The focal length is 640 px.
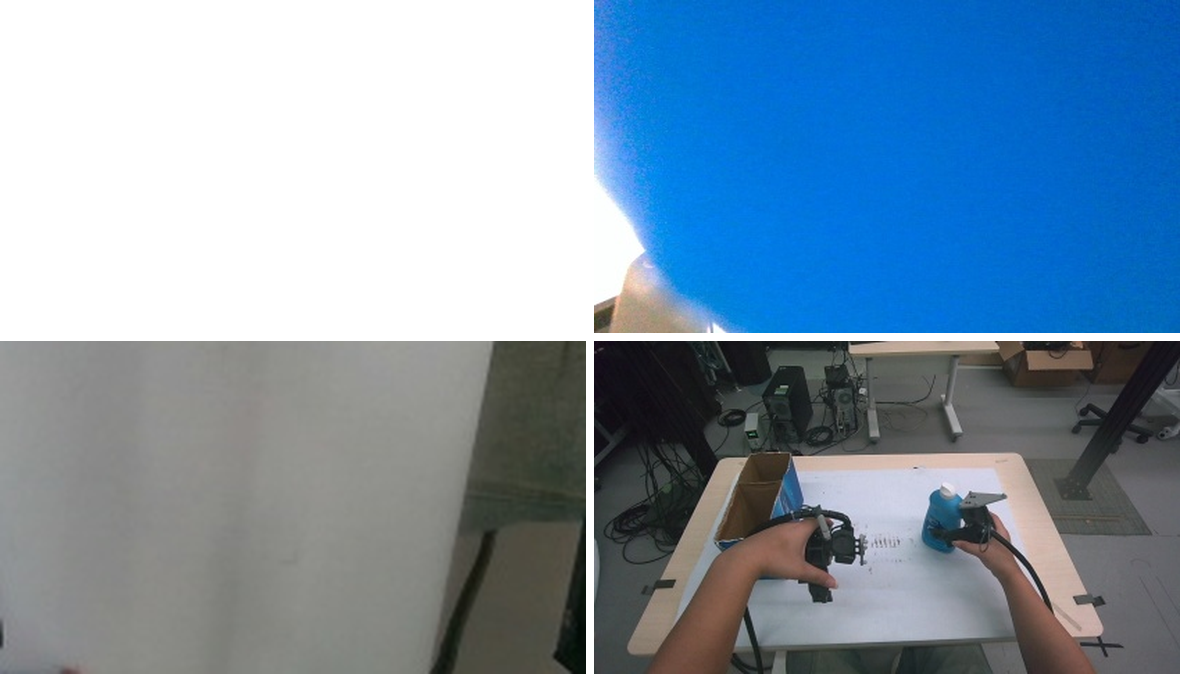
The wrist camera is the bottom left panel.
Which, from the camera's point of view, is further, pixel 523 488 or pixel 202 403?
pixel 523 488

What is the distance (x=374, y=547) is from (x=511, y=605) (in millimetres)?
867

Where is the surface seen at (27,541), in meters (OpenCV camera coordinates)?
(-0.100, 0.013, 0.230)

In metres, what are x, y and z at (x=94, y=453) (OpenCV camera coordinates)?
(-0.071, -0.019, 0.220)

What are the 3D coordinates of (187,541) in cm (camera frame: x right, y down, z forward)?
(-4.0, 1.3, 23.5)

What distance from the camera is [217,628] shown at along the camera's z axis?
0.249 m

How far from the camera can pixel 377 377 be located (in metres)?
0.220

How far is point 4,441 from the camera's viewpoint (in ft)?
0.708

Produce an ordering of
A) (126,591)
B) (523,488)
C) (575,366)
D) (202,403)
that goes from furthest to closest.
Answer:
(523,488)
(575,366)
(126,591)
(202,403)

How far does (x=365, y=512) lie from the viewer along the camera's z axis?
0.237m

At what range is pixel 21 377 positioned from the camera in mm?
209

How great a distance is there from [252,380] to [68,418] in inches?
2.59

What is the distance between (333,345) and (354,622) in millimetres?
106

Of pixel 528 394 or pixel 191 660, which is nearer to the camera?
pixel 191 660

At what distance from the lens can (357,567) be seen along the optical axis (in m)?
0.244

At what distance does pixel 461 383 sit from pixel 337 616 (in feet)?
0.321

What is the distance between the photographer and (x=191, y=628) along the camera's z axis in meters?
0.248

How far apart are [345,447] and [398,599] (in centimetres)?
6.5

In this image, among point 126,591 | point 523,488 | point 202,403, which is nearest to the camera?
point 202,403

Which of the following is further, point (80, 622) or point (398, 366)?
point (80, 622)

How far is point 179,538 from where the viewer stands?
0.768ft

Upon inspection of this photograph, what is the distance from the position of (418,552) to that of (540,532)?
82.2 cm

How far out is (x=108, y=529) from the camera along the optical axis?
0.230m
